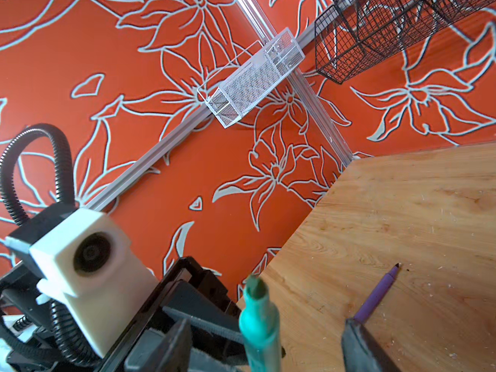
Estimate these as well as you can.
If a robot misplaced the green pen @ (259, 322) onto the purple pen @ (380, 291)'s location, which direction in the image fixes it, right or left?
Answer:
left
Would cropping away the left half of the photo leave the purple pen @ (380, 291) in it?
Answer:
yes
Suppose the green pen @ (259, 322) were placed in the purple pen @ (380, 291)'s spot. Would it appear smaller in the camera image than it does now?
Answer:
yes
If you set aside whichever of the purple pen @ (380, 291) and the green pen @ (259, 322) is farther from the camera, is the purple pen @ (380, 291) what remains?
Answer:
no
